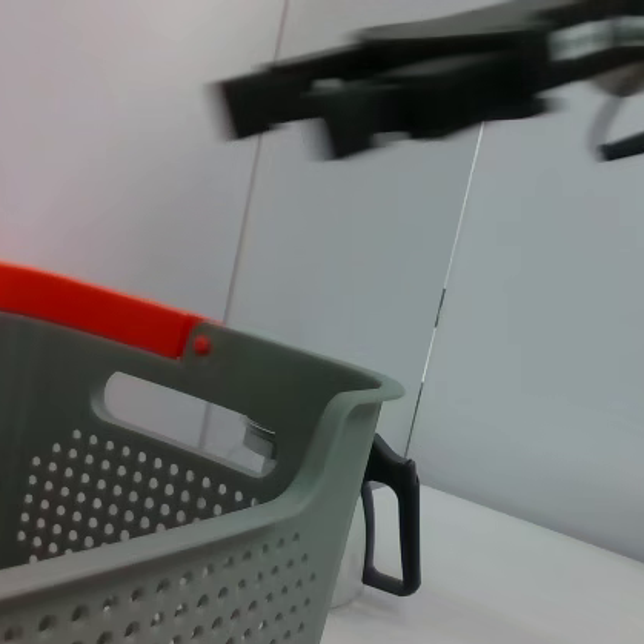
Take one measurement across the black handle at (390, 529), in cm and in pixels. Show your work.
True span ≈ 10.2 cm
Endpoints: (389, 447), (392, 593)
Apparent span = √((392 − 389)² + (593 − 447)²) = 146 px
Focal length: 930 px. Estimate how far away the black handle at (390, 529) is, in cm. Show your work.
Distance = focal length × true span / apparent span = 930 × 10.2 / 146 = 65.0 cm
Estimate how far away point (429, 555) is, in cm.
79.2
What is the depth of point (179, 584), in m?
0.274
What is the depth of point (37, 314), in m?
0.481
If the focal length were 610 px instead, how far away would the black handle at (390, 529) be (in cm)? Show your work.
Distance = focal length × true span / apparent span = 610 × 10.2 / 146 = 42.6 cm
